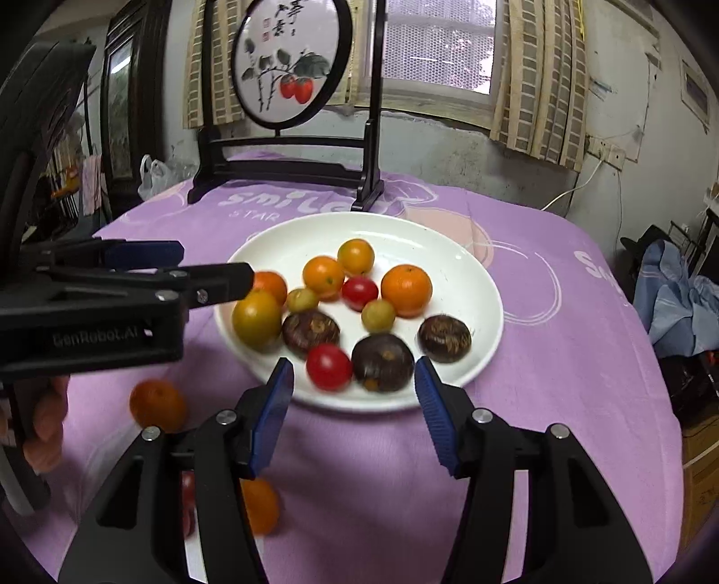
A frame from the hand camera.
1. Quick check: width of the red tomato, in meters? Reply in plain English.
The red tomato is approximately 0.028 m in width.
2. For the white plate and the painted round screen, which is farther from the camera? Reply in plain English.
Of the two, the white plate and the painted round screen, the farther is the painted round screen.
3. Camera-to-dark round fruit range, in meters? Reply in plain English.
From where the picture was taken, the dark round fruit is about 0.173 m away.
